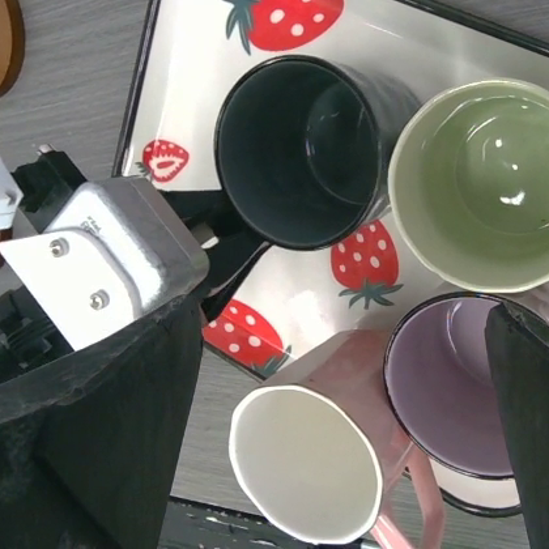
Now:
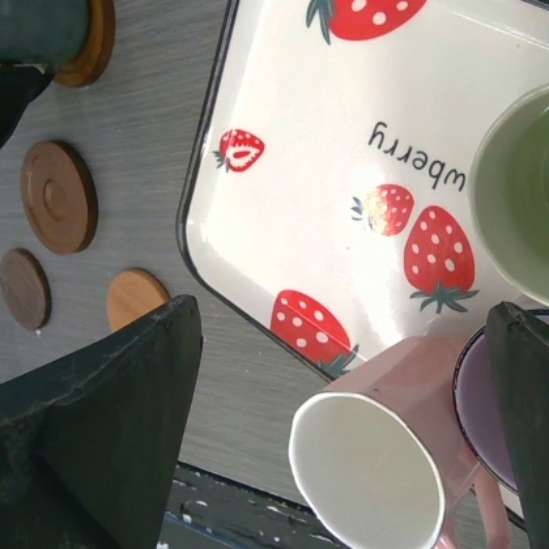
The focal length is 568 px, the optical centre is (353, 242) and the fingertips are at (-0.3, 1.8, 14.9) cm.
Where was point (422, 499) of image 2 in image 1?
[361, 483]
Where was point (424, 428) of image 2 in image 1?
[359, 414]
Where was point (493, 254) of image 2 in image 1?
[415, 244]
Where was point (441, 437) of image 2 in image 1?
[375, 422]
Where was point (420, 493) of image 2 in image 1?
[358, 479]
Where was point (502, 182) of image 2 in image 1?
[419, 179]
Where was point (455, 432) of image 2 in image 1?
[388, 416]
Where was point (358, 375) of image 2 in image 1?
[293, 370]
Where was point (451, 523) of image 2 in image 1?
[389, 504]
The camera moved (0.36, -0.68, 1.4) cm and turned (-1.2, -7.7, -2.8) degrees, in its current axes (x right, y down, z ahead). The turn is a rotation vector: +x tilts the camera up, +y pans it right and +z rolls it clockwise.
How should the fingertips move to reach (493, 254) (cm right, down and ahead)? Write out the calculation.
Same point in image 1: (415, 244)
Lens distortion: small
Without the rotation = (415, 244) rotated by (1.2, 7.7, 2.8) degrees = (494, 237)
Parallax in y = 237 − 254 = -17 px
Pixels from centre = 237 − 242 = -5 px
Depth = (focal length × move down − pixels from centre × move ahead) / parallax = (568 × (-0.68) − (-5) × 1.4) / (-17) = (-386.24 − (-7)) / (-17) = -379.24 / (-17) = 22.3 cm
Right of the camera = (x − centre x) × depth / focal length = (493 − 353) × 22.3 / 568 = 5.5 cm
Down from the camera = (y − centre y) × depth / focal length = (254 − 242) × 22.3 / 568 = 0.5 cm
From the fingertips = (right, down, depth) − fingertips = (5.5, 0.5, 22.3) − (-0.3, 1.8, 14.9) = (5.8, -1.3, 7.4) cm
Would closing now pinch that exact spot? no
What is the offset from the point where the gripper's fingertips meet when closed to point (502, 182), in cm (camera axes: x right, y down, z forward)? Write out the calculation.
Same point in image 1: (419, 179)
Lens distortion: small
Without the rotation = (419, 179) rotated by (1.2, 7.7, 2.8) degrees = (502, 170)
Parallax in y = 170 − 182 = -12 px
Pixels from centre = 170 − 242 = -72 px
Depth = (focal length × move down − pixels from centre × move ahead) / parallax = (568 × (-0.68) − (-72) × 1.4) / (-12) = (-386.24 − (-100.8)) / (-12) = -285.44 / (-12) = 23.8 cm
Right of the camera = (x − centre x) × depth / focal length = (502 − 353) × 23.8 / 568 = 6.2 cm
Down from the camera = (y − centre y) × depth / focal length = (182 − 242) × 23.8 / 568 = -2.5 cm
From the fingertips = (right, down, depth) − fingertips = (6.2, -2.5, 23.8) − (-0.3, 1.8, 14.9) = (6.5, -4.3, 8.9) cm
Would closing now pinch that exact spot? no
